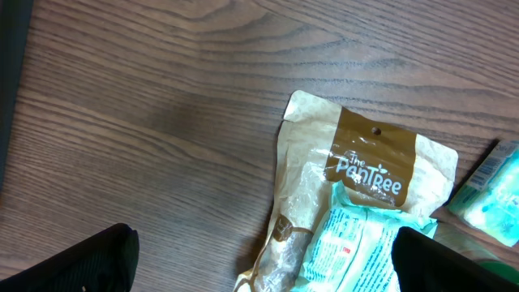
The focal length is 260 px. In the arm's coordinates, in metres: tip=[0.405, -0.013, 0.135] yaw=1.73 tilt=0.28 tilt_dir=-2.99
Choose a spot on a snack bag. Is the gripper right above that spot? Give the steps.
Snack bag: at (393, 167)
Going straight down, the gripper lands at: (259, 157)
Error right in the picture ~ 0.107 m
Error up in the picture ~ -0.001 m
Picture right, in the arm's axes = (cos(yaw), sin(yaw)) = (cos(1.73), sin(1.73)) = (-0.159, 0.987)
Picture up, in the arm's axes = (-sin(yaw), cos(yaw)) = (-0.987, -0.159)
Move = error right * picture right + error up * picture up = 0.107 * (-0.159, 0.987) + (-0.001) * (-0.987, -0.159) = (-0.016, 0.106) m
Target = tip + move = (0.405, -0.013) + (-0.016, 0.106) = (0.389, 0.093) m
Length of the move = sqrt((-0.016)**2 + 0.106**2) = 0.107 m
Lined up (within 0.02 m)? 0.107 >= 0.02, so no
